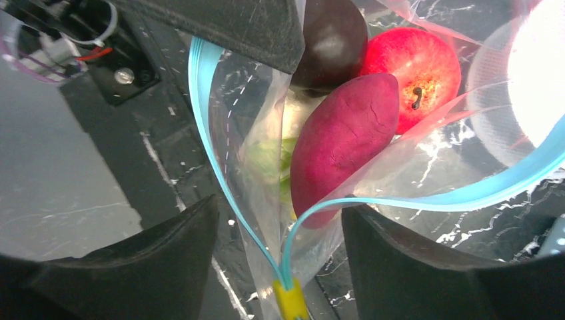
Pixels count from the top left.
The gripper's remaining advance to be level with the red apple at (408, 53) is 10 cm.
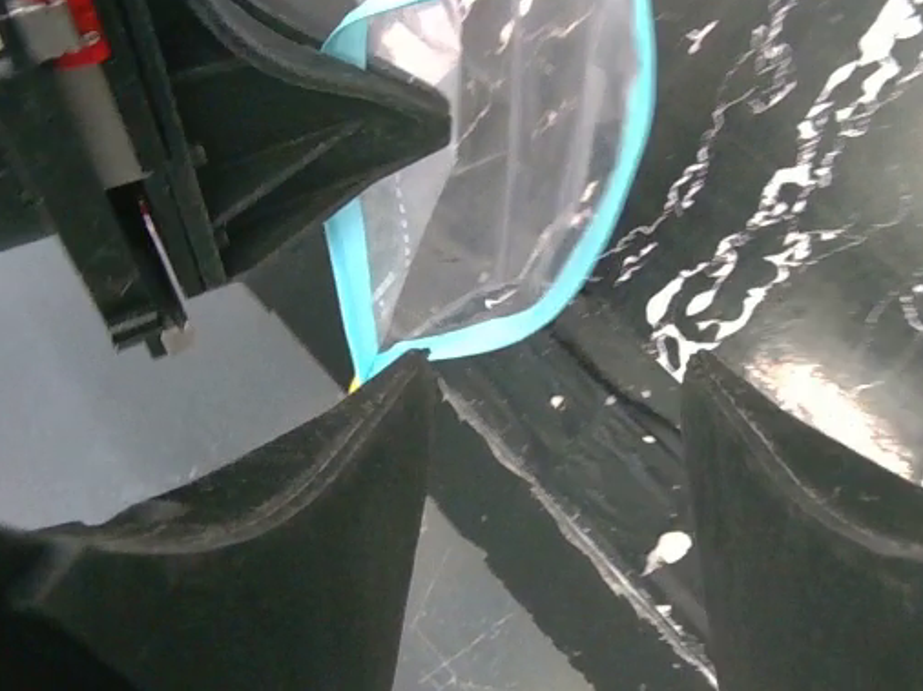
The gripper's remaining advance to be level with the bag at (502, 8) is 30 cm.
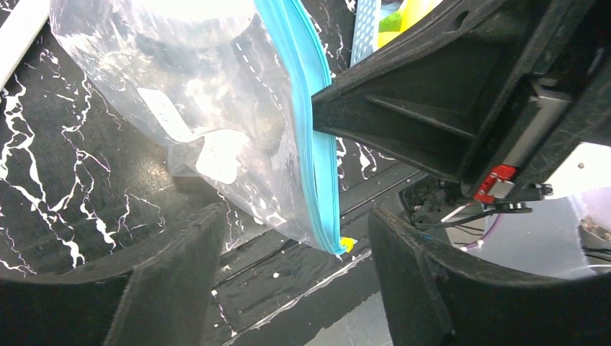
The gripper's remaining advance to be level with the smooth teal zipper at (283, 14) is 4 cm.
